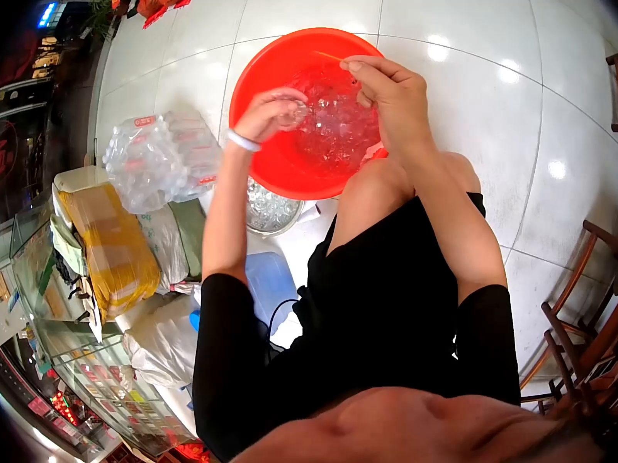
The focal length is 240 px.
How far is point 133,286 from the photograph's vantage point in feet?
2.036

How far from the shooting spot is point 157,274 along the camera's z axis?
0.730m

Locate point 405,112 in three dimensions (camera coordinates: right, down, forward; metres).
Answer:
(0.085, -0.106, 0.179)

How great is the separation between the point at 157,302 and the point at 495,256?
1118 mm

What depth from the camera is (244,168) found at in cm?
34.8

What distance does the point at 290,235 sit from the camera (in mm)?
885

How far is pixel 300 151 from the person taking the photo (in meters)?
0.621

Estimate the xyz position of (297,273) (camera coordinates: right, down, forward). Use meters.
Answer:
(-0.046, 0.161, 0.905)

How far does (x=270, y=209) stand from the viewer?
80.3cm

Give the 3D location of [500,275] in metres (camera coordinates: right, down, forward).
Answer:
(0.247, 0.058, 0.229)

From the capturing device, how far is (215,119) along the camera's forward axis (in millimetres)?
875

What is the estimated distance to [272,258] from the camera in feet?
2.905

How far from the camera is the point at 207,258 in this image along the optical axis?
0.340 m
